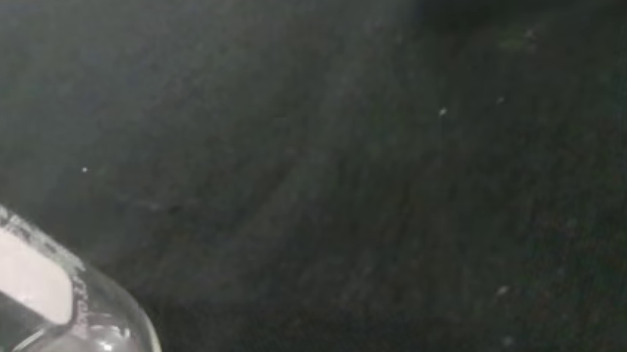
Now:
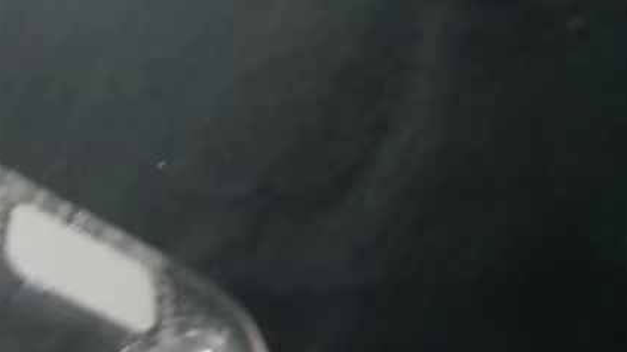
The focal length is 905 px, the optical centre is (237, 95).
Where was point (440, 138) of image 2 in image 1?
[330, 186]
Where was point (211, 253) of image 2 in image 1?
[122, 257]
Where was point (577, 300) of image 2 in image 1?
[415, 336]
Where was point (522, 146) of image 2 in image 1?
[393, 203]
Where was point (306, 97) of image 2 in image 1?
[224, 129]
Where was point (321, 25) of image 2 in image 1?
[245, 66]
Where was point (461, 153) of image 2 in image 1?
[345, 201]
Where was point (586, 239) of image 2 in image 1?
[429, 288]
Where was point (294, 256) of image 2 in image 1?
[195, 270]
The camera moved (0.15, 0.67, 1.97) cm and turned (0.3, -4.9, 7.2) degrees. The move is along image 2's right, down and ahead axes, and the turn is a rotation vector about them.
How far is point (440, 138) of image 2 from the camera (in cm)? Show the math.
Match in image 1: (330, 186)
Lens distortion: small
Corrected for the turn = (330, 186) rotated by (-0.3, 4.9, -7.2) degrees = (420, 175)
Disparity in y = 175 − 138 = 37 px
Pixels from centre = 175 − 95 = 80 px
Depth = (focal length × move down − pixels from centre × move ahead) ÷ disparity = (905 × 0.67 − 80 × 1.97) ÷ 37 = (606.35 − 157.6) ÷ 37 = 448.75 ÷ 37 = 12.1 cm
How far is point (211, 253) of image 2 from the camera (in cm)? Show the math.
Match in image 1: (122, 257)
Lens distortion: small
Corrected for the turn = (122, 257) rotated by (-0.3, 4.9, -7.2) degrees = (221, 269)
Disparity in y = 269 − 253 = 16 px
Pixels from centre = 269 − 95 = 174 px
Depth = (focal length × move down − pixels from centre × move ahead) ÷ disparity = (905 × 0.67 − 174 × 1.97) ÷ 16 = (606.35 − 342.78) ÷ 16 = 263.57 ÷ 16 = 16.5 cm
